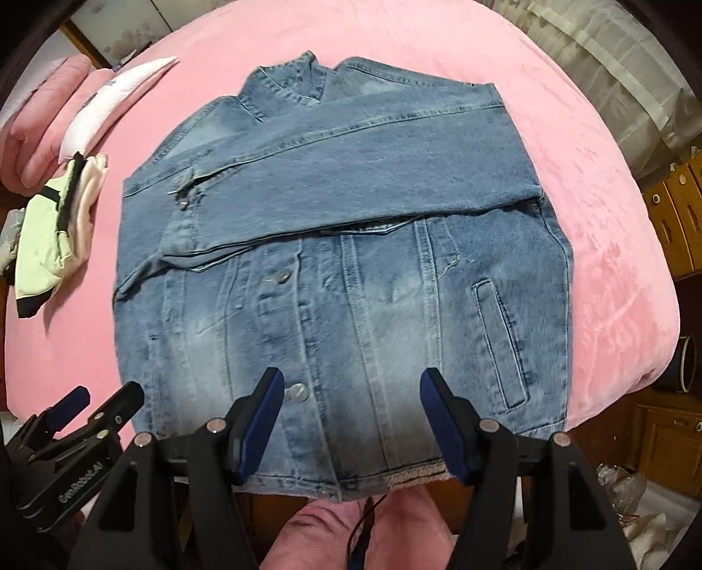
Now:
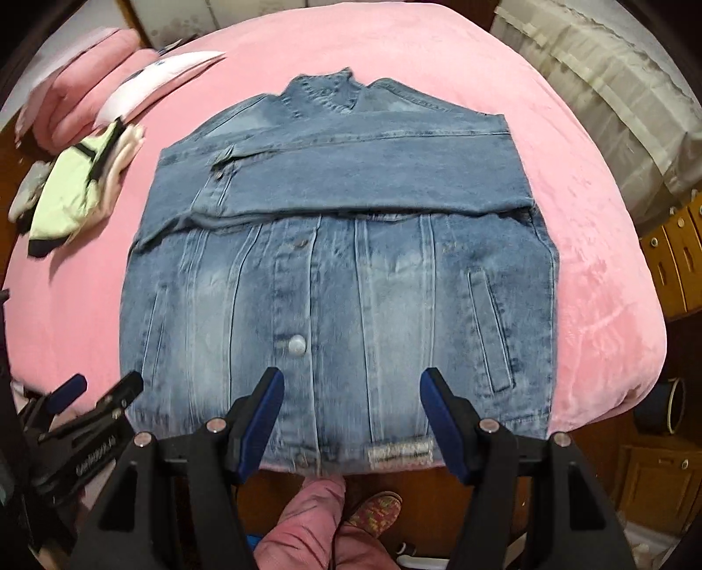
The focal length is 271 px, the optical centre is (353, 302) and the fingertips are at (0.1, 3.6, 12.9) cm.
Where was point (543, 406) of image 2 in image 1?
[559, 413]
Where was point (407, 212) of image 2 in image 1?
[398, 220]
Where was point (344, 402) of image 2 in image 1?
[356, 438]
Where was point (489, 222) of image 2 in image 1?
[494, 221]
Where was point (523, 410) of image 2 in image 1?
[538, 420]
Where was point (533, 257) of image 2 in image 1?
[546, 259]
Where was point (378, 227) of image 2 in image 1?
[368, 243]
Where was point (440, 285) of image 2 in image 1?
[445, 309]
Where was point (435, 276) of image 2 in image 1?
[438, 301]
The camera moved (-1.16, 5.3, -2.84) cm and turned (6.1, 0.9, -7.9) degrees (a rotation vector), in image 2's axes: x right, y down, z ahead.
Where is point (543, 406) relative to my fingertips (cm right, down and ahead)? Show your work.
In image 1: (559, 413)
Lens distortion: too large to triangulate
Depth by eye ≈ 22.4 cm
Right of the camera ≈ 20.6 cm
Down from the camera ≈ 11.3 cm
Offset = (right, down, depth) - fingertips = (20.6, 11.3, 22.4) - (0.1, 3.6, 12.9) = (20.5, 7.7, 9.5) cm
Between the fingers? no
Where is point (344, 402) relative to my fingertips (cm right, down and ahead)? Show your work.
In image 1: (356, 438)
Lens distortion: too large to triangulate
Depth by eye ≈ 23.2 cm
Right of the camera ≈ -0.8 cm
Down from the camera ≈ 9.0 cm
Offset = (right, down, depth) - fingertips = (-0.8, 9.0, 23.2) - (0.1, 3.6, 12.9) = (-0.9, 5.4, 10.3) cm
Between the fingers? no
